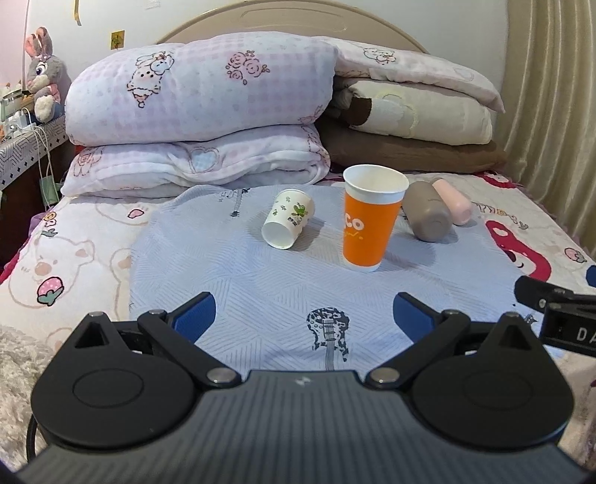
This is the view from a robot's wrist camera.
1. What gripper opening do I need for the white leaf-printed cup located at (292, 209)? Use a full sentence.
To fit around the white leaf-printed cup located at (292, 209), the fingers should spread 5.6 cm.
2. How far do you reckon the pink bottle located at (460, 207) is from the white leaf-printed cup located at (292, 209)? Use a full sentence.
Going straight from the pink bottle located at (460, 207) to the white leaf-printed cup located at (292, 209) covers 32.6 cm.
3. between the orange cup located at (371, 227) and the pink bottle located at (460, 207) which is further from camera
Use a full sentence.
Between the orange cup located at (371, 227) and the pink bottle located at (460, 207), the greater distance from the camera belongs to the pink bottle.
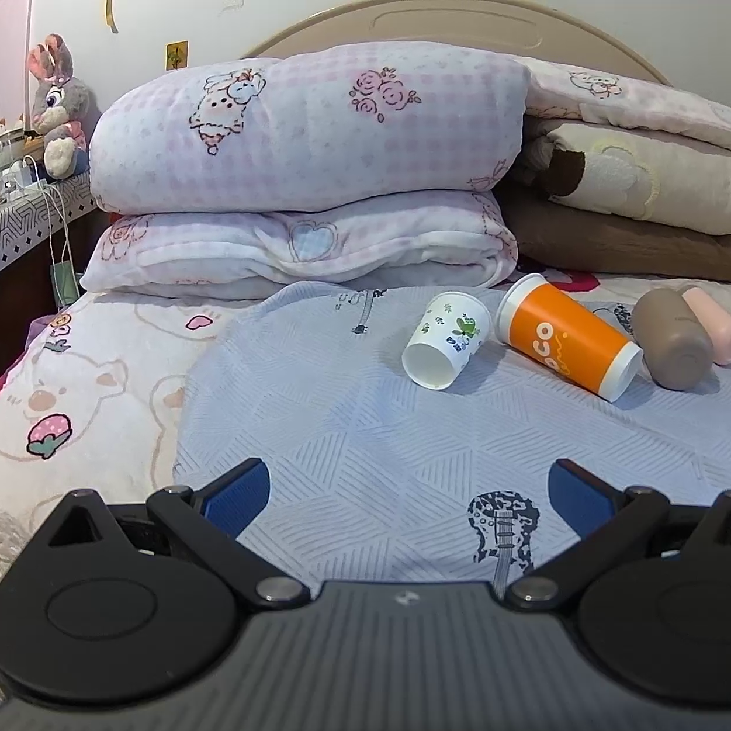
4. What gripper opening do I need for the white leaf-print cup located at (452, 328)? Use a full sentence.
To fit around the white leaf-print cup located at (452, 328), the fingers should spread 5.6 cm.
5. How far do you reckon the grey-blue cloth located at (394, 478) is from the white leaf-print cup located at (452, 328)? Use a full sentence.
Going straight from the grey-blue cloth located at (394, 478) to the white leaf-print cup located at (452, 328) covers 14.8 cm.
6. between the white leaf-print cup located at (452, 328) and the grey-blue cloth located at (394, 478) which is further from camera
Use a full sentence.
Between the white leaf-print cup located at (452, 328) and the grey-blue cloth located at (394, 478), the greater distance from the camera belongs to the white leaf-print cup.
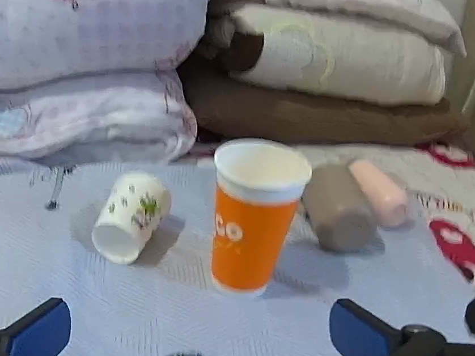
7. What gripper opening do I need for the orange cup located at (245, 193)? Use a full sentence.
To fit around the orange cup located at (245, 193), the fingers should spread 6.6 cm.
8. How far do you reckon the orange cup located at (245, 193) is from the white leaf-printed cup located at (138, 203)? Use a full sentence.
Going straight from the orange cup located at (245, 193) to the white leaf-printed cup located at (138, 203) covers 13.6 cm.
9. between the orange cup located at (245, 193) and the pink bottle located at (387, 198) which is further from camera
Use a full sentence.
Between the orange cup located at (245, 193) and the pink bottle located at (387, 198), the greater distance from the camera belongs to the pink bottle.
